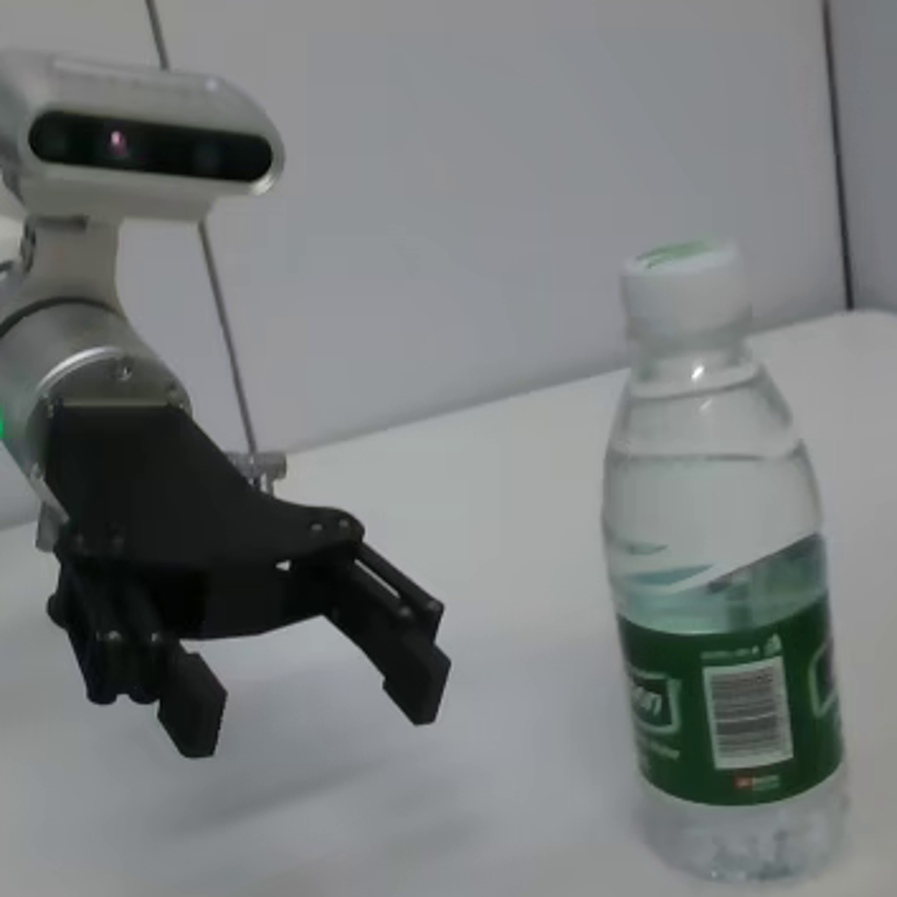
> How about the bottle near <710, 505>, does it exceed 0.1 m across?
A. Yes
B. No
B. No
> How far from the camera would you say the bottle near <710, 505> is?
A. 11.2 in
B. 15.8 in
B. 15.8 in
